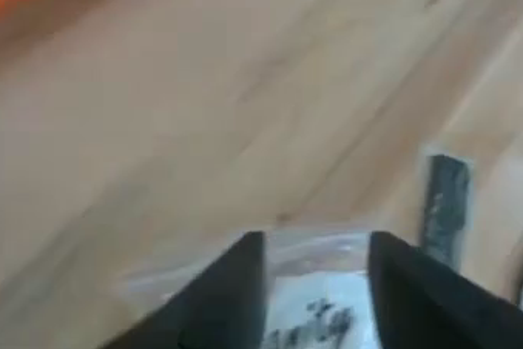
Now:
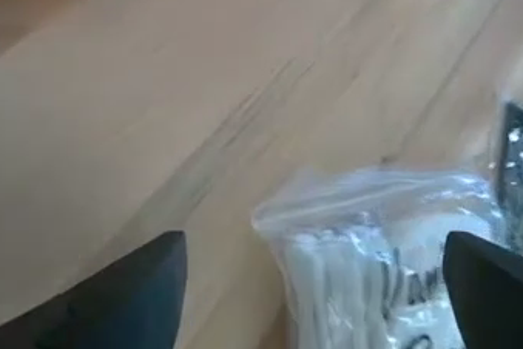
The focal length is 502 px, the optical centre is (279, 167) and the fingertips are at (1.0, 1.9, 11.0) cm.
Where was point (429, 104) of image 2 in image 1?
[336, 163]
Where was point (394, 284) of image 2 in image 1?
[258, 340]
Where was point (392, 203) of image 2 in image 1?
[267, 264]
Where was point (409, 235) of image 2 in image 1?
[278, 295]
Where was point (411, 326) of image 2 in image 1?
out of view
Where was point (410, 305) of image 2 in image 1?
out of view
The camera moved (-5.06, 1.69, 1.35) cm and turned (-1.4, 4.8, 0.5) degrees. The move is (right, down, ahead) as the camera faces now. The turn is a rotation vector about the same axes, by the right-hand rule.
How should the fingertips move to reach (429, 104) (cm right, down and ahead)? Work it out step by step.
Same point in image 1: (336, 163)
Lens distortion: small
With the camera's turn undone = (336, 163) rotated by (1.4, -4.8, -0.5) degrees = (294, 150)
Parallax in x = 294 - 429 = -135 px
Pixels from centre = 294 - 279 = 15 px
Depth = (focal length * move right - pixels from centre * move ahead) / parallax = (502 * (-5.06) - 15 * 1.35) / (-135) = (-2540.12 - 20.25) / (-135) = -2560.37 / (-135) = 19.0 cm
Right of the camera = (x - centre x) * depth / focal length = (429 - 279) * 19.0 / 502 = 5.7 cm
Down from the camera = (y - centre y) * depth / focal length = (104 - 167) * 19.0 / 502 = -2.4 cm
Offset = (right, down, depth) - fingertips = (5.7, -2.4, 19.0) - (1.0, 1.9, 11.0) = (4.7, -4.3, 8.0) cm
If I closed now, would that point be between the fingertips? no
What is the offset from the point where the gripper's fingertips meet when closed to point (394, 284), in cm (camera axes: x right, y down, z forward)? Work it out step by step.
Same point in image 1: (258, 340)
Lens distortion: small
With the camera's turn undone = (258, 340) rotated by (1.4, -4.8, -0.5) degrees = (217, 328)
Parallax in x = 217 - 394 = -177 px
Pixels from centre = 217 - 279 = -62 px
Depth = (focal length * move right - pixels from centre * move ahead) / parallax = (502 * (-5.06) - (-62) * 1.35) / (-177) = (-2540.12 - (-83.7)) / (-177) = -2456.42 / (-177) = 13.9 cm
Right of the camera = (x - centre x) * depth / focal length = (394 - 279) * 13.9 / 502 = 3.2 cm
Down from the camera = (y - centre y) * depth / focal length = (284 - 167) * 13.9 / 502 = 3.2 cm
Offset = (right, down, depth) - fingertips = (3.2, 3.2, 13.9) - (1.0, 1.9, 11.0) = (2.2, 1.3, 2.9) cm
If I closed now, would that point be between the fingertips? no
